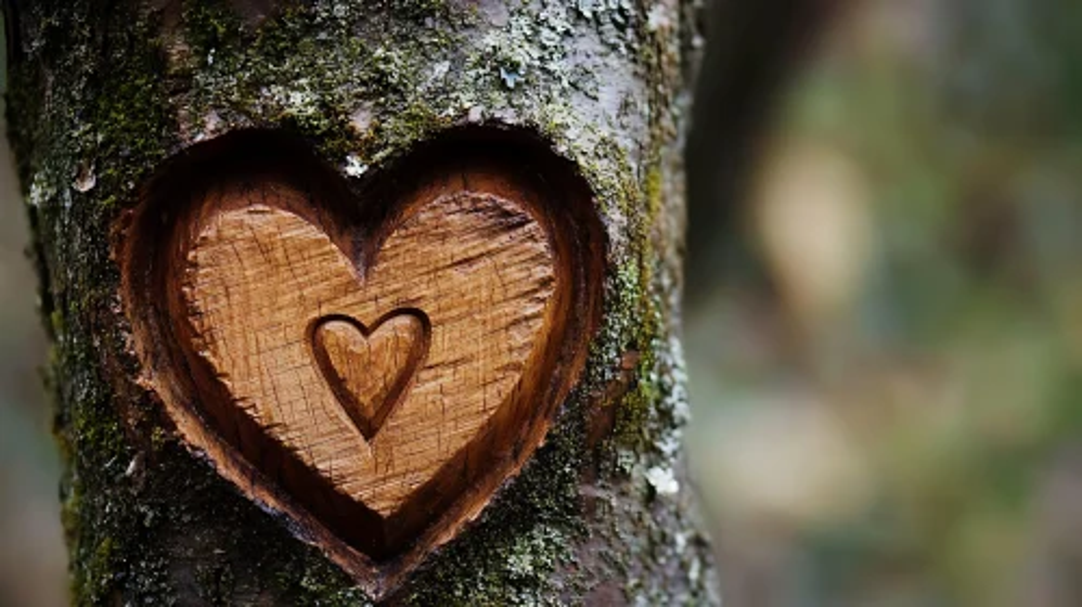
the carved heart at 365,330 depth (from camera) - 71.1 centimeters.
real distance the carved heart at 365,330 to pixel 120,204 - 9.2 centimeters.
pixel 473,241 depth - 71.5 centimeters.
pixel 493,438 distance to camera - 72.5 centimeters.
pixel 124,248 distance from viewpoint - 71.8 centimeters.
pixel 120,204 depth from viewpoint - 71.5 centimeters.
